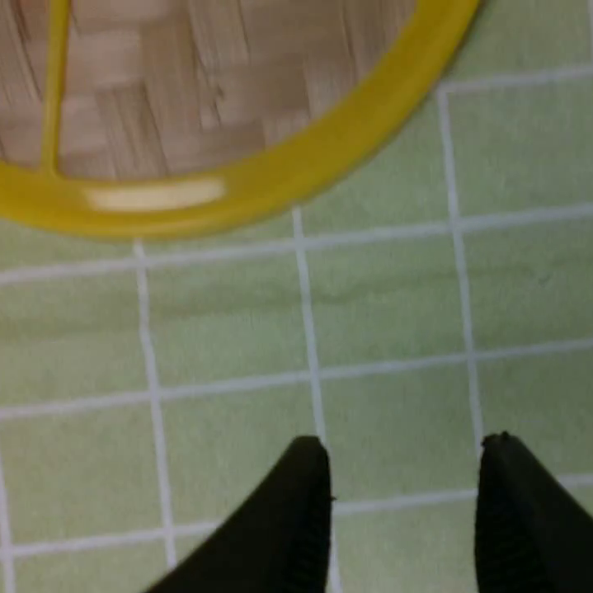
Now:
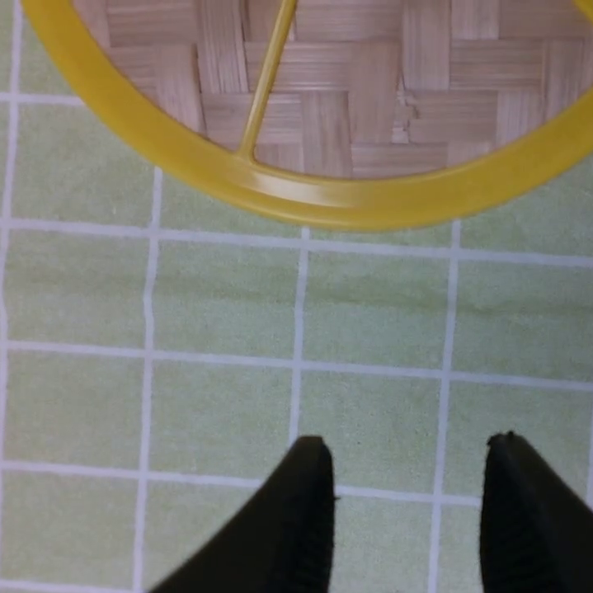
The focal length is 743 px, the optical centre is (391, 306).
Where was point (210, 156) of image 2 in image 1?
[15, 187]
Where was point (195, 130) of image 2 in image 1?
out of view
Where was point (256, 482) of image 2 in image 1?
[132, 526]
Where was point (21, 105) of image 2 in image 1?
out of view
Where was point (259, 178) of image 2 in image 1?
[71, 195]
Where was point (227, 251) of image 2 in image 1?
[56, 285]
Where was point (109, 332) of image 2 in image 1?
out of view
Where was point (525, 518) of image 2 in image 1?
on the gripper
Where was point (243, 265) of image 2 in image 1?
[77, 298]
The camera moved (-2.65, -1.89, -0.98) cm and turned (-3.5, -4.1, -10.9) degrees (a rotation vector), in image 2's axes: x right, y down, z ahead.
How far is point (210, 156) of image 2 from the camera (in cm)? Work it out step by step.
Same point in image 1: (15, 187)
Lens distortion: small
With the camera's turn undone = (15, 187) rotated by (3.5, 4.1, 10.9) degrees = (107, 82)
Disparity in x = 107 − 210 = -103 px
Pixels from centre = 107 − 391 = -284 px
Depth = (focal length × move right − pixels from centre × move ahead) ÷ disparity = (743 × (-2.65) − (-284) × (-0.98)) ÷ (-103) = (-1968.95 − 278.32) ÷ (-103) = -2247.27 ÷ (-103) = 21.8 cm
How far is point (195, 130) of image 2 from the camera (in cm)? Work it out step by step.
Same point in image 1: out of view, so can't triangulate
Depth by eye ≈ 22.0 cm
